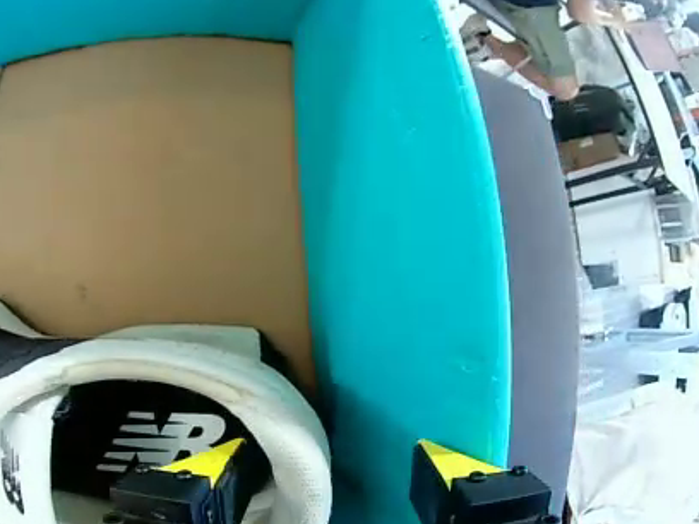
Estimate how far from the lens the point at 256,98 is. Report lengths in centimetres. 20.6 cm
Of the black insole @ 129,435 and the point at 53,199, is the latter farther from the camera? yes
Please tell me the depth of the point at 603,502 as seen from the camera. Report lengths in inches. 22.3 in
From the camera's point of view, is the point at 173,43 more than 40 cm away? no
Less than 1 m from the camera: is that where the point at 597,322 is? no
